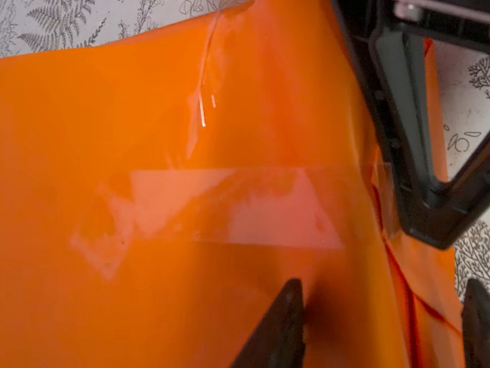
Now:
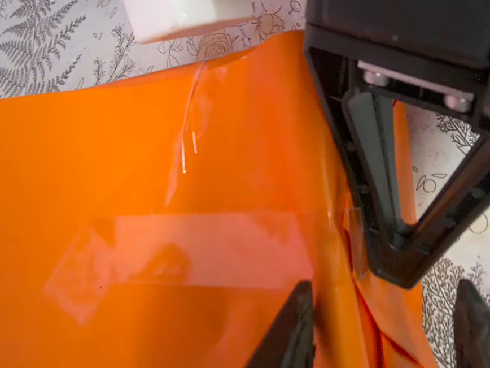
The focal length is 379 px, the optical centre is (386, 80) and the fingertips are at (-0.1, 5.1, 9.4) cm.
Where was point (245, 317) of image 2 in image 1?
[267, 275]
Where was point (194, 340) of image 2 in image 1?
[219, 297]
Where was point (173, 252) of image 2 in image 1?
[193, 207]
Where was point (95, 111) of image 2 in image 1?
[113, 66]
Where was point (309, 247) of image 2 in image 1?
[334, 205]
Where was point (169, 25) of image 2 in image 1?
out of view
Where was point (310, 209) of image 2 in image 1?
[336, 164]
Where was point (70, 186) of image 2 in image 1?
[90, 142]
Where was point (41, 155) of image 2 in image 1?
[60, 110]
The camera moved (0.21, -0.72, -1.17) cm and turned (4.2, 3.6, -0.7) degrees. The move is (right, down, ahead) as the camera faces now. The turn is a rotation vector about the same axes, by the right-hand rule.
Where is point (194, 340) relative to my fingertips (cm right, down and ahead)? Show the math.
Match in image 1: (219, 297)
Lens distortion: small
Corrected for the turn = (219, 297) rotated by (-4.2, -3.6, 0.7) degrees = (178, 341)
Shift in x = 178 - 194 = -16 px
Pixels from centre = 178 - 386 = -208 px
Depth = (focal length × move right - pixels from centre × move ahead) / shift = (379 × 0.21 - (-208) × (-1.17)) / (-16) = (79.59 - 243.36) / (-16) = -163.77 / (-16) = 10.2 cm
Right of the camera ≈ -5.2 cm
Down from the camera ≈ 6.5 cm
Offset = (right, down, depth) - fingertips = (-5.2, 6.5, 10.2) - (-0.1, 5.1, 9.4) = (-5.1, 1.4, 0.8) cm
Would the fingertips close on that exact spot? no
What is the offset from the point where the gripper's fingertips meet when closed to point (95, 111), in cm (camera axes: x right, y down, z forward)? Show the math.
Match in image 1: (113, 66)
Lens distortion: small, but non-square pixels can throw off triangulation
Depth ≈ 13.0 cm
Right of the camera = (x - centre x) × depth / focal length = (95 - 386) × 13.0 / 379 = -10.0 cm
Down from the camera = (y - centre y) × depth / focal length = (111 - 80) × 13.0 / 379 = 1.1 cm
Offset = (right, down, depth) - fingertips = (-10.0, 1.1, 13.0) - (-0.1, 5.1, 9.4) = (-9.9, -4.0, 3.6) cm
Would the fingertips close on that exact spot? no
